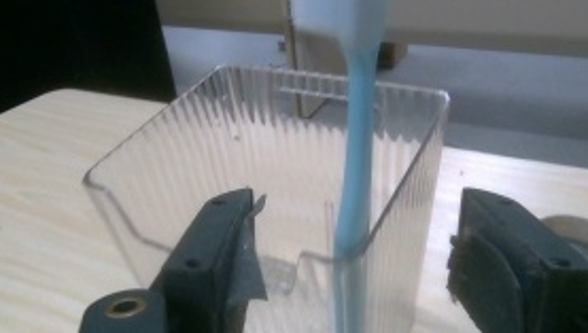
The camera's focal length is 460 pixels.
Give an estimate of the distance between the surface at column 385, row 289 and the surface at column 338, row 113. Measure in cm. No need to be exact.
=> Around 8 cm, point to point.
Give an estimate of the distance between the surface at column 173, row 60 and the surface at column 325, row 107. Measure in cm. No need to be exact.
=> Around 248 cm, point to point.
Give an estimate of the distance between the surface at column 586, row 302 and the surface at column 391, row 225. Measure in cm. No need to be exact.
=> Around 7 cm, point to point.
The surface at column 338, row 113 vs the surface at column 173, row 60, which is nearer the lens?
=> The surface at column 338, row 113 is nearer.
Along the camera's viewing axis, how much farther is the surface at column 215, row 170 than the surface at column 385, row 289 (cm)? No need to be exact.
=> That's about 8 cm.
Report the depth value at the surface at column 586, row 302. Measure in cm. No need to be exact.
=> Looks like 7 cm.
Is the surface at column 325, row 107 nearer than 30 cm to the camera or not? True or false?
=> True
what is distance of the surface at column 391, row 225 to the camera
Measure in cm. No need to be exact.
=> About 14 cm.
